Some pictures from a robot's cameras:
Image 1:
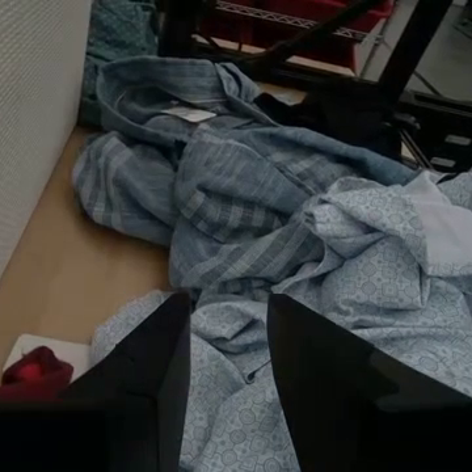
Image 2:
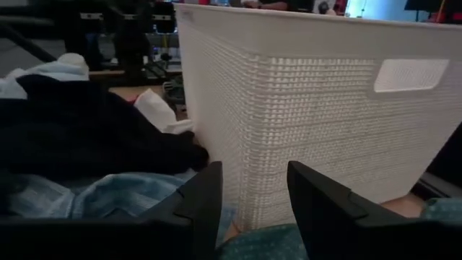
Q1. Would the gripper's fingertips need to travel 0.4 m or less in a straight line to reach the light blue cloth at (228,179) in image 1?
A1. Yep.

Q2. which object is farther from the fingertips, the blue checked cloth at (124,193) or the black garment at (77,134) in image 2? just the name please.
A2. The black garment.

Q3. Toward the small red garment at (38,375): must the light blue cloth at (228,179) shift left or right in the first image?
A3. Left.

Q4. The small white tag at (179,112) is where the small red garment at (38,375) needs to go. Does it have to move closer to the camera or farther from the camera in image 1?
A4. Farther.

